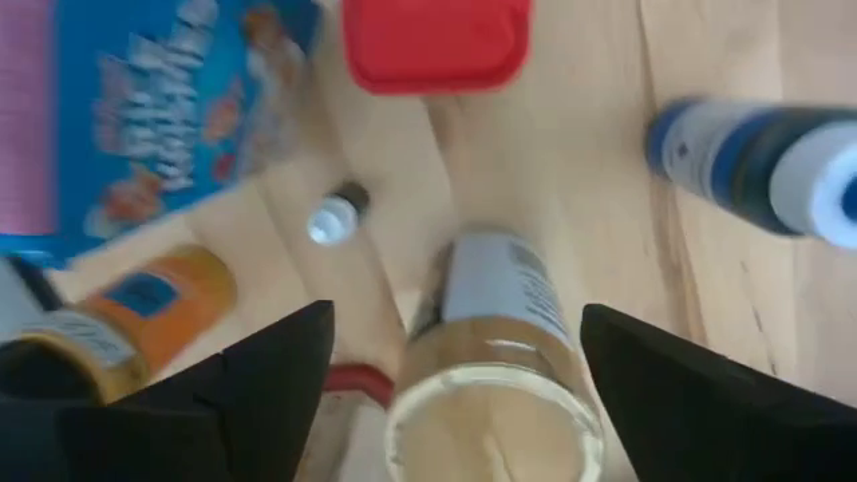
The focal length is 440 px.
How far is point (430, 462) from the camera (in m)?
0.117
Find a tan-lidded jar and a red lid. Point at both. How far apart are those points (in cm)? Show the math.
Tan-lidded jar: at (496, 362), depth ≈ 10.7 cm
Red lid: at (435, 39), depth ≈ 10.6 cm
Gap in the image plane ≈ 8.1 cm
Depth gap = 10.7 - 10.6 = 0.1 cm
Distance = sqrt(gap in the image plane^2 + depth gap^2) = sqrt(8.1^2 + 0.1^2) = 8.1 cm
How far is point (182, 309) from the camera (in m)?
0.195
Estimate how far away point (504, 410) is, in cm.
11.1
